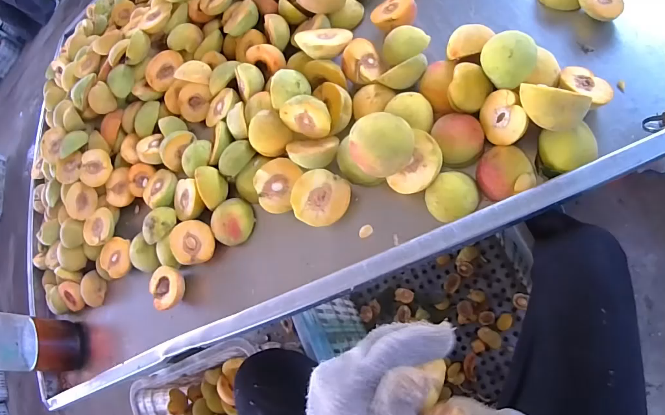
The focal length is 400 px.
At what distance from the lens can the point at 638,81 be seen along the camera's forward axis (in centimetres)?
35.1

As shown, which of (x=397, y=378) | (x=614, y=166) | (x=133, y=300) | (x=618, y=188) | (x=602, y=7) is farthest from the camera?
(x=618, y=188)

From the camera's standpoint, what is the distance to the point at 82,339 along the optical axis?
2.030 feet

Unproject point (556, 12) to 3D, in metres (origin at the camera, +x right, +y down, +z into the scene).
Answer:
(0.281, -0.267, 0.419)

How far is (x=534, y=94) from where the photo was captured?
320 millimetres

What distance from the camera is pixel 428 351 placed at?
0.223 m

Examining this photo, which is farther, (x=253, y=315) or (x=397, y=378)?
(x=253, y=315)

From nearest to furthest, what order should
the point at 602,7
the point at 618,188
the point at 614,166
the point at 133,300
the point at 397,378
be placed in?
the point at 397,378, the point at 614,166, the point at 602,7, the point at 133,300, the point at 618,188

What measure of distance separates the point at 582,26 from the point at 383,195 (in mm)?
345

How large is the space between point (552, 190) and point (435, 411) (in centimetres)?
22.4

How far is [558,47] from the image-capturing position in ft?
1.347

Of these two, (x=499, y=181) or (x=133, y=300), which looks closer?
(x=499, y=181)

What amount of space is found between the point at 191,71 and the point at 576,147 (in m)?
0.519

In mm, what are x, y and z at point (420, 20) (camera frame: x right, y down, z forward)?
(113, -262, 500)

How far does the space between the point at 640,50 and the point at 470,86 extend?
0.249 m

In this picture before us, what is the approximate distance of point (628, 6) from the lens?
378mm

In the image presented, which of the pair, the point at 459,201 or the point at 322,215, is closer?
the point at 459,201

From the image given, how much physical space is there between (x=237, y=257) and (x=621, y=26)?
592 mm

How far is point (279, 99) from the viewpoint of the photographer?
1.505 feet

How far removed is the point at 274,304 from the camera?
0.394 meters

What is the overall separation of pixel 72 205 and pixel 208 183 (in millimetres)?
327

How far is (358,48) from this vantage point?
461 millimetres

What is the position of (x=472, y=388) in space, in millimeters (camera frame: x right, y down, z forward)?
(268, 355, 686)
